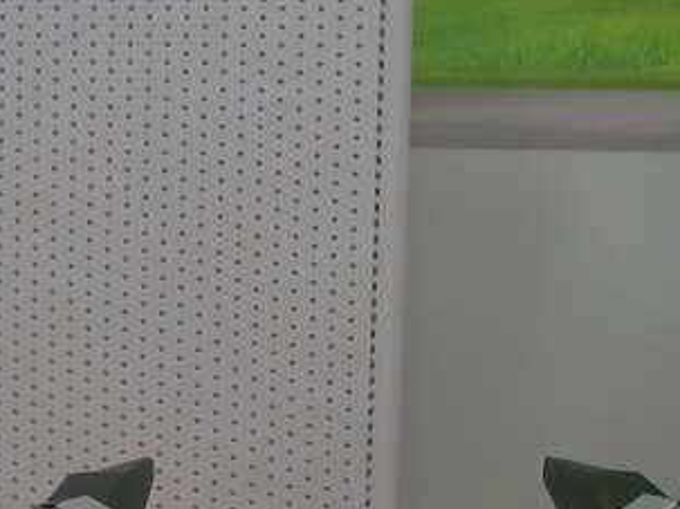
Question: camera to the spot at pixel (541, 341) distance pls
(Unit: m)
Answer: I'd say 1.259 m.

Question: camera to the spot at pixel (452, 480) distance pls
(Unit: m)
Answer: I'd say 1.271 m.

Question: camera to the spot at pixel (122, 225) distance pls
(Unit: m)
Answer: I'd say 0.785 m.

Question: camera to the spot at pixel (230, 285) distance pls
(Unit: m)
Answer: I'd say 0.781 m.

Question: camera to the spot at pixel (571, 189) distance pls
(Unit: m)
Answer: I'd say 1.250 m.

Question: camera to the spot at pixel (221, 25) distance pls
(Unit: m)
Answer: I'd say 0.777 m.

